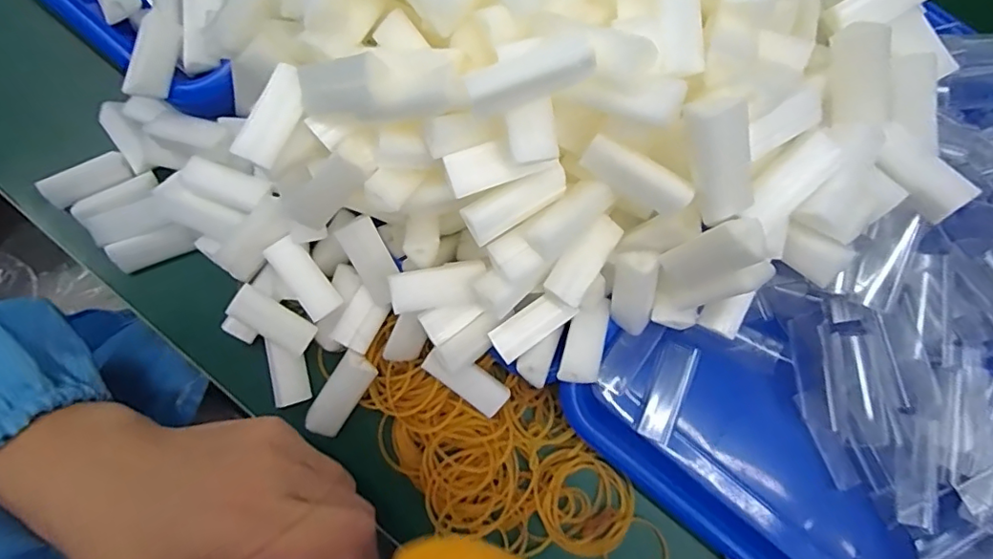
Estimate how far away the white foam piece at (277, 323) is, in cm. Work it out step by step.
Edge pixels: (234, 297), (309, 344)
True size ≈ 4.8 cm
Apparent size = √((309 − 234)² + (344 − 297)²) = 89 px
Focal length ≈ 540 px
Depth = focal length × true size ÷ apparent size = 540 × 4.8 ÷ 89 = 29.1 cm
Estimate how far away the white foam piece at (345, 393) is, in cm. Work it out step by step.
Edge pixels: (365, 357), (314, 434)
True size ≈ 4.9 cm
Apparent size = √((365 − 314)² + (434 − 357)²) = 92 px
Depth = focal length × true size ÷ apparent size = 540 × 4.9 ÷ 92 = 28.8 cm
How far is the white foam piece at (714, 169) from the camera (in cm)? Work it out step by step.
Edge pixels: (712, 96), (731, 218)
True size ≈ 4.7 cm
Apparent size = √((731 − 712)² + (218 − 96)²) = 123 px
Depth = focal length × true size ÷ apparent size = 540 × 4.7 ÷ 123 = 20.6 cm
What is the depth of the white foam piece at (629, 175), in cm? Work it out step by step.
Edge pixels: (586, 147), (685, 207)
True size ≈ 4.7 cm
Apparent size = √((685 − 586)² + (207 − 147)²) = 116 px
Depth = focal length × true size ÷ apparent size = 540 × 4.7 ÷ 116 = 21.9 cm
